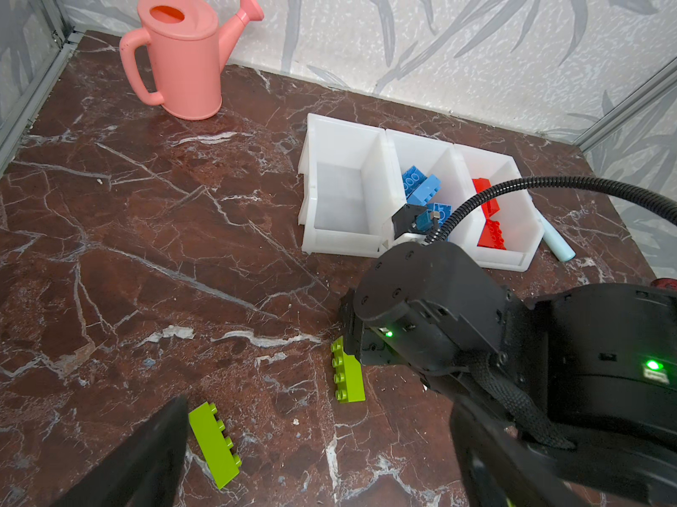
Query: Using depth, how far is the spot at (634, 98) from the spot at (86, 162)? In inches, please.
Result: 43.7 in
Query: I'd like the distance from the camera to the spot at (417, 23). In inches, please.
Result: 21.5 in
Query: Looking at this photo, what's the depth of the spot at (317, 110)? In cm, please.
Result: 53.3 cm
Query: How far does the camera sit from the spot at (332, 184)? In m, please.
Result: 0.461 m
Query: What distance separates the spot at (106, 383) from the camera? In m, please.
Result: 0.261 m
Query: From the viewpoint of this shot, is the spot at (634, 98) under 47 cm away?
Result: no
